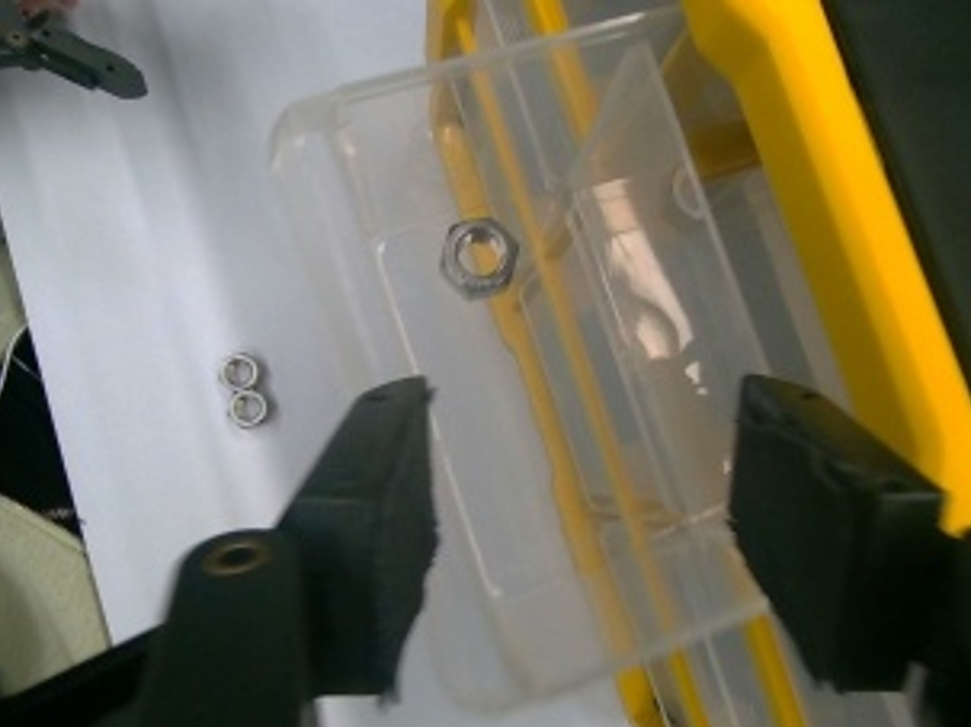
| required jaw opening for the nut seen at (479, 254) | 2.1 cm. |
